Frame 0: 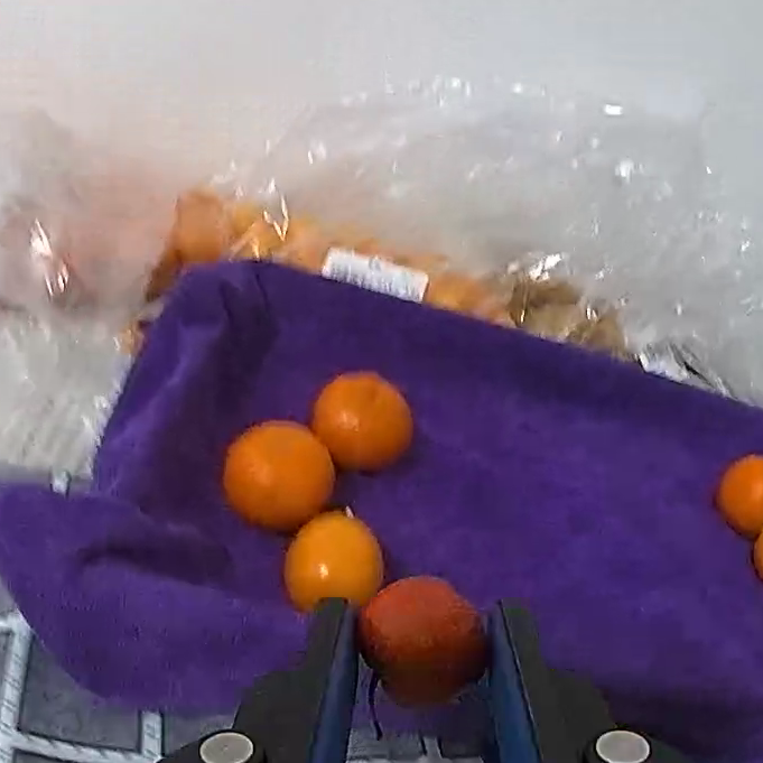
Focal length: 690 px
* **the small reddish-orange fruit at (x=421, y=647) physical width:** 2.1 centimetres
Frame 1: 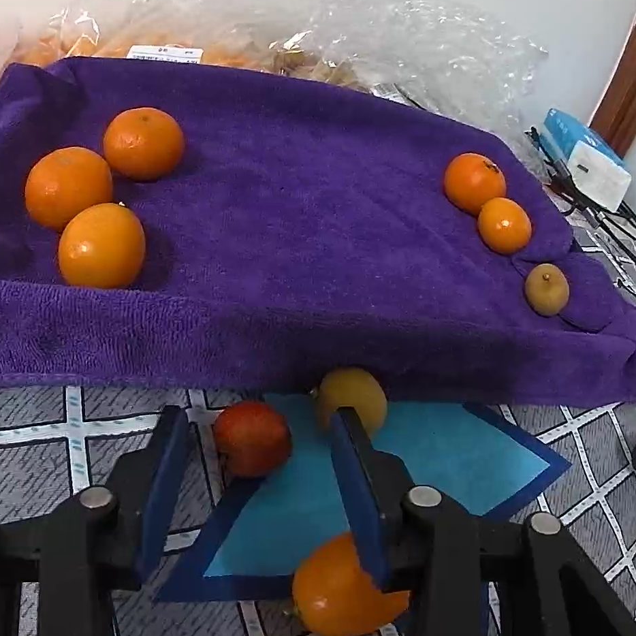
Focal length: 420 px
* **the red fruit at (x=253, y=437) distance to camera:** 11.4 centimetres
